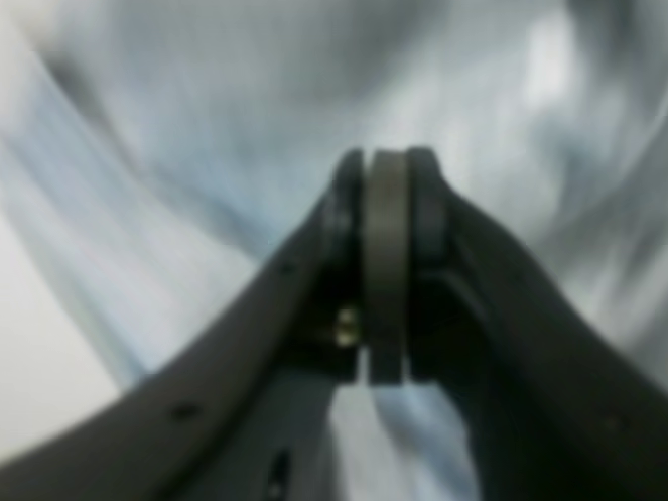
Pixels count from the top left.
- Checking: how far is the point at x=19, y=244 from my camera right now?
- 20.9cm
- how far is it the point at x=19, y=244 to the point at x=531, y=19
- 19.3cm
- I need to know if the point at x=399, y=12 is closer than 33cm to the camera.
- yes
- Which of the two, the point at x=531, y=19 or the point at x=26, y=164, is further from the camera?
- the point at x=26, y=164
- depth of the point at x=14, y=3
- 21.1cm
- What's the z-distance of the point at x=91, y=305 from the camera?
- 20.0cm
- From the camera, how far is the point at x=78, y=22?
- 20.4cm
